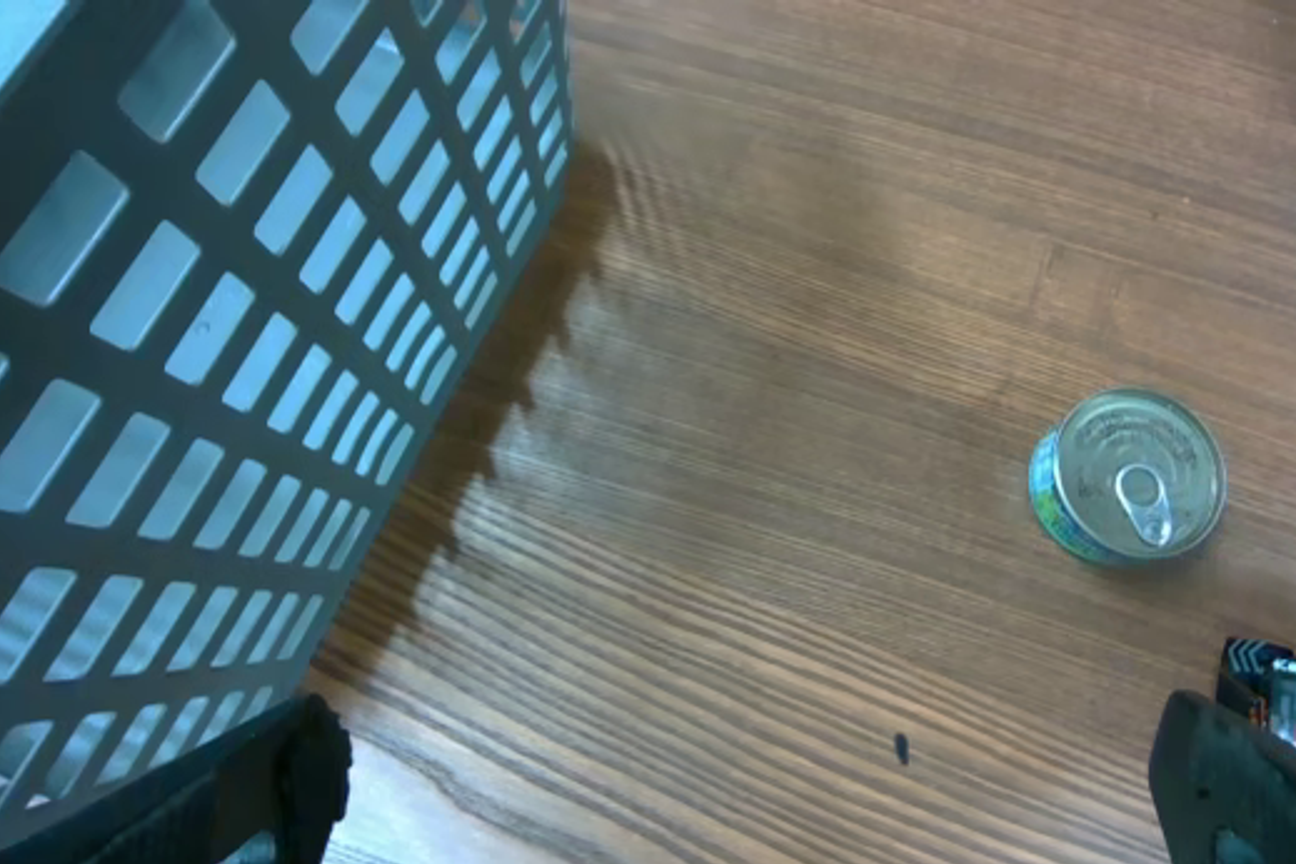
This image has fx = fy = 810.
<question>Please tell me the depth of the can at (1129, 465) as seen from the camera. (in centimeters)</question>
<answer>Around 34.6 centimeters.</answer>
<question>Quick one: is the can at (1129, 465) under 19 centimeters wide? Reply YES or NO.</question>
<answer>YES.</answer>
